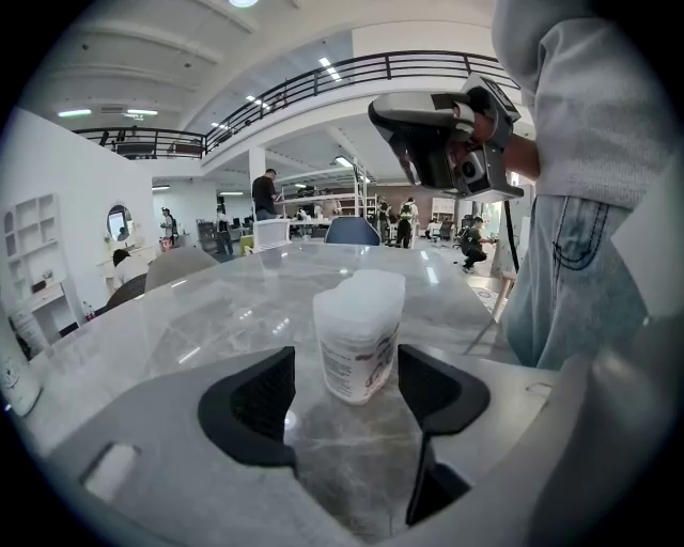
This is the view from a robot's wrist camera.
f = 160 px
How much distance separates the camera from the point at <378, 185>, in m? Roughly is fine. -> roughly 5.7 metres
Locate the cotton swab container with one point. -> <358, 333>
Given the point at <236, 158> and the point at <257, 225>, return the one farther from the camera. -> the point at <236, 158>
